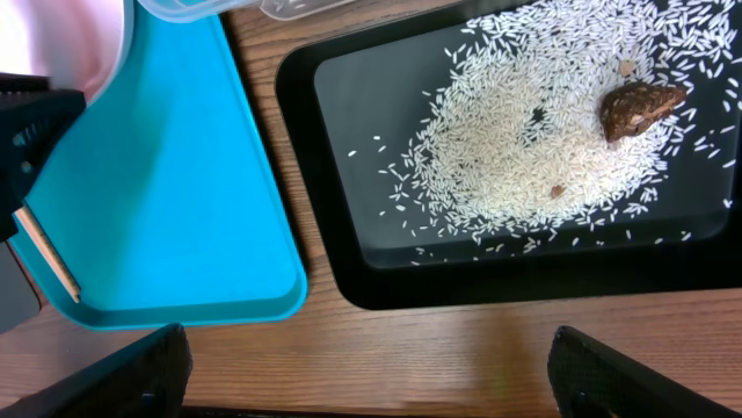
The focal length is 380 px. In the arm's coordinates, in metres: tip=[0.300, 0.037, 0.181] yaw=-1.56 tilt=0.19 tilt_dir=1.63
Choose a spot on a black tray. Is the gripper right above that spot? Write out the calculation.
Black tray: at (632, 266)
Going straight down, the gripper lands at: (419, 146)
Gap right in the picture ≈ 0.150 m
Gap up in the picture ≈ -0.072 m
Picture right, in the arm's axes = (cos(yaw), sin(yaw)) = (cos(-1.56), sin(-1.56)) = (0.011, -1.000)
Picture up, in the arm's axes = (-sin(yaw), cos(yaw)) = (1.000, 0.011)
Move = gap right · picture right + gap up · picture up = 0.150 · (0.011, -1.000) + (-0.072) · (1.000, 0.011) = (-0.070, -0.151) m
New position = tip + move = (0.300, 0.037) + (-0.070, -0.151) = (0.230, -0.114) m
Length of the move = √((-0.070)² + (-0.151)²) = 0.166 m
Lined up (within 0.02 m)? 0.166 ≥ 0.02, so no
